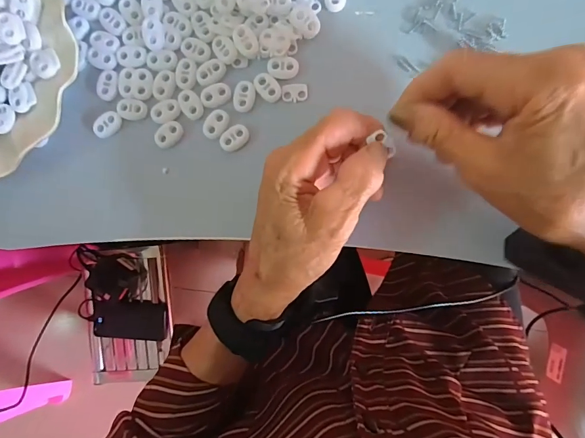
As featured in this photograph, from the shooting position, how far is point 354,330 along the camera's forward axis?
371 mm

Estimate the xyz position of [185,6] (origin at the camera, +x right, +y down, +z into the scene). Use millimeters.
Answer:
(-76, -150, 267)

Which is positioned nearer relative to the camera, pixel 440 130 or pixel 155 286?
pixel 440 130

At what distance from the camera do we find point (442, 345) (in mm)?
399

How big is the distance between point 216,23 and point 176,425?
0.294 metres

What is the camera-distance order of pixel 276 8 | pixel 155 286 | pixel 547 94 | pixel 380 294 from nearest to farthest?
pixel 547 94, pixel 276 8, pixel 380 294, pixel 155 286

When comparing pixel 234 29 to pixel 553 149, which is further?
pixel 234 29

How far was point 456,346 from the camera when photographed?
0.398 metres

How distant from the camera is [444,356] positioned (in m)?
0.389

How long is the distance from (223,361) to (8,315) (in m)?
0.776

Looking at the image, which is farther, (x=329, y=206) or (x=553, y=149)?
(x=329, y=206)

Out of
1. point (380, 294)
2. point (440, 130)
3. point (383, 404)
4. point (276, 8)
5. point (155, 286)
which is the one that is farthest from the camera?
point (155, 286)

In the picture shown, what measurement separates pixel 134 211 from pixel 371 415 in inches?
9.12

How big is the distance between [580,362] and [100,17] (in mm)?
827

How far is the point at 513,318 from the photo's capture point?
437mm

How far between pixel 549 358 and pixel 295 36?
744mm

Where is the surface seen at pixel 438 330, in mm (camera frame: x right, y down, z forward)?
(152, 116, 409)

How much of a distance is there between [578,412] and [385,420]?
0.596 m

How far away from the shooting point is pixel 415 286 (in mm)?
485

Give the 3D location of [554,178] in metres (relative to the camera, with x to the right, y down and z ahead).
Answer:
(0.111, -0.017, 0.169)

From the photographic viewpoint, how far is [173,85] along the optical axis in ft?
0.888

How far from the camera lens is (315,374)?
0.351 m

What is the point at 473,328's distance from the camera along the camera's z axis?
0.408m
